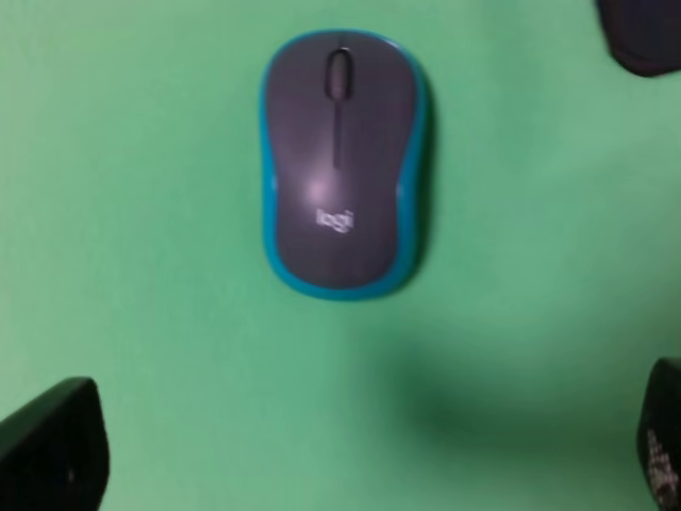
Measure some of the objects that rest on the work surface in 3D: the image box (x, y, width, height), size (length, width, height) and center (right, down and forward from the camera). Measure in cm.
1. black blue computer mouse: [260, 30, 167, 270], [9.3, 5.5, 3.9], [0.1, -3.2, 23.4] cm

